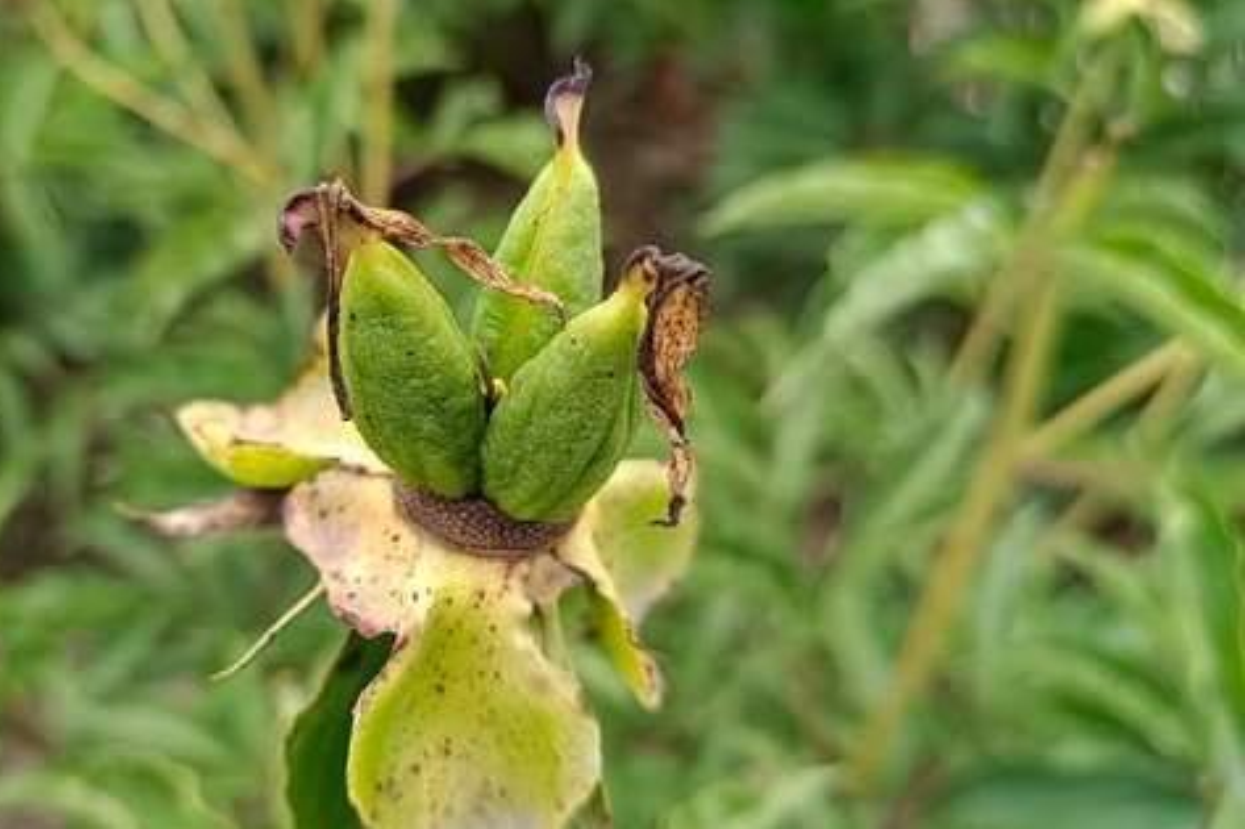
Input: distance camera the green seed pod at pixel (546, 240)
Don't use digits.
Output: twenty-nine centimetres
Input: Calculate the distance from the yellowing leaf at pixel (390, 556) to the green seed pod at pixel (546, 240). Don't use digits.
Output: four centimetres
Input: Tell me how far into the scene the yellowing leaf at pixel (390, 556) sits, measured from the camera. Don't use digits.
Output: thirty centimetres
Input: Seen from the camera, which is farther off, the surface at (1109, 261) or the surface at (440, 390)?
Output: the surface at (1109, 261)
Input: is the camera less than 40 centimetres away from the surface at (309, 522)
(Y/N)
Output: Y
